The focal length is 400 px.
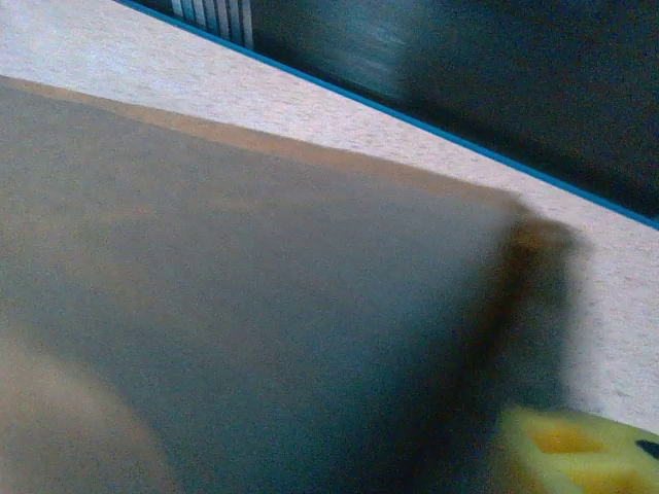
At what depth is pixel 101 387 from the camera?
26.3 centimetres

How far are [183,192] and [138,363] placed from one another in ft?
0.534

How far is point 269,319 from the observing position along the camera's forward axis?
0.279 meters

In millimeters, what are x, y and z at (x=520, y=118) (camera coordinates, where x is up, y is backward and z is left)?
(134, -405, -192)

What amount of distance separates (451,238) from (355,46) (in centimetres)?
24.1

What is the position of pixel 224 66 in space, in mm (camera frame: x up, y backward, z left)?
(216, -469, 124)

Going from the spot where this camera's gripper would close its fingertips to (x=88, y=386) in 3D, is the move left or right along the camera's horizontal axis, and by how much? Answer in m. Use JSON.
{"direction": "left", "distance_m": 0.162}

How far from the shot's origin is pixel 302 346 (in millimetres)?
268

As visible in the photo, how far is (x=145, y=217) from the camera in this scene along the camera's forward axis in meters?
0.351

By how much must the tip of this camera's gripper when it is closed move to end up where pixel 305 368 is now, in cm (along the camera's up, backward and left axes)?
(-4.1, -16.6, 1.8)

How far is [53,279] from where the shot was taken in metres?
0.315

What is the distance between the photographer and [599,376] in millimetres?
308

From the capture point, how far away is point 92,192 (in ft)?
1.188

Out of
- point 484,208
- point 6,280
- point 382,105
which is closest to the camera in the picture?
point 6,280

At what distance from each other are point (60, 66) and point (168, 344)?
0.379 metres

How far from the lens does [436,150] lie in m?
0.422

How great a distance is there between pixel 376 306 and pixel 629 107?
28.7cm

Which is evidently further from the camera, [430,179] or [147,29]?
[147,29]

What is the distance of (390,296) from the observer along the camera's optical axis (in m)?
0.299

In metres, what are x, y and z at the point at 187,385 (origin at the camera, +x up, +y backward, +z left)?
(-0.085, -0.254, 0.091)

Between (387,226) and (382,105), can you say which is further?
(382,105)

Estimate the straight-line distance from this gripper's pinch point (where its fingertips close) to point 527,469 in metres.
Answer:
0.045

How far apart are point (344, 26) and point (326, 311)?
314mm

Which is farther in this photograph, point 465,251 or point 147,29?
point 147,29

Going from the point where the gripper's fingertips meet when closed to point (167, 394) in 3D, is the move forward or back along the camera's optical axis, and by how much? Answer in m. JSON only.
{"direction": "forward", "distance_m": 0.158}

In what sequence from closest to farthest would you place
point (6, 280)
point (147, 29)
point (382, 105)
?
point (6, 280) < point (382, 105) < point (147, 29)

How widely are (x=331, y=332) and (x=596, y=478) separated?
0.221 m
